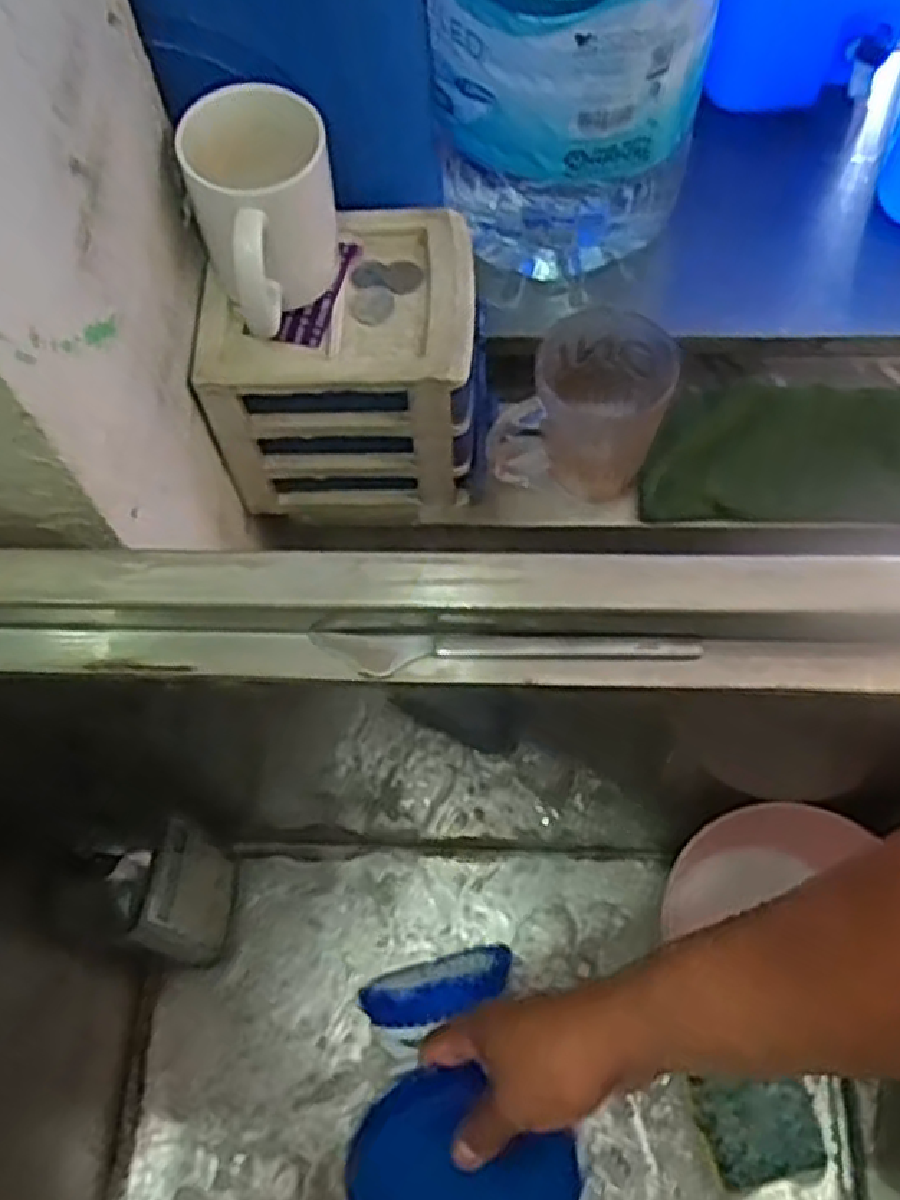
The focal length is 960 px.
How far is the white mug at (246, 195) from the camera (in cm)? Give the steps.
Endpoints: (205, 95), (277, 336)
Real size ≈ 14.4 cm
Size in pixels = √((277 - 205)² + (336 - 95)²) = 252 px
Distance = focal length · real size / size in pixels = 960 · 14.4 / 252 = 54.9 cm
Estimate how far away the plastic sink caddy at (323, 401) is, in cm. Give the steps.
Endpoints: (348, 211), (348, 518)
Real size ≈ 21.2 cm
Size in pixels = 518 - 211 = 307 px
Distance = focal length · real size / size in pixels = 960 · 21.2 / 307 = 66.3 cm
